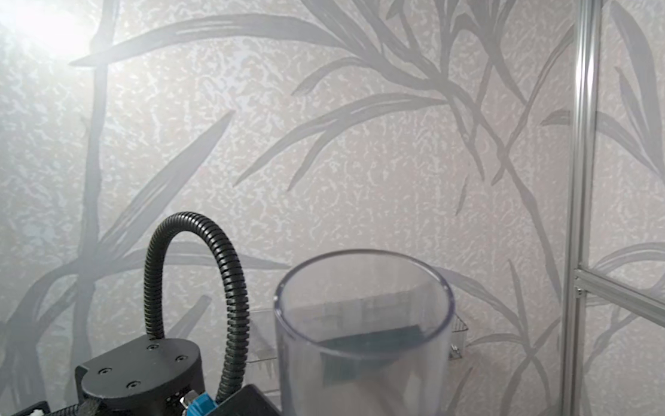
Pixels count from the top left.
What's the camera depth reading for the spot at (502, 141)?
28.4 inches

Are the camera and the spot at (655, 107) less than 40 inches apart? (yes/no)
yes

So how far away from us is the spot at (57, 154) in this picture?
24.9 inches

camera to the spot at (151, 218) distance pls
26.0 inches

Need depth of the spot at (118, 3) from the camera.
24.2 inches

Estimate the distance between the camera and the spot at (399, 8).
25.9 inches

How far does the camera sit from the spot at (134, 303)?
26.7 inches

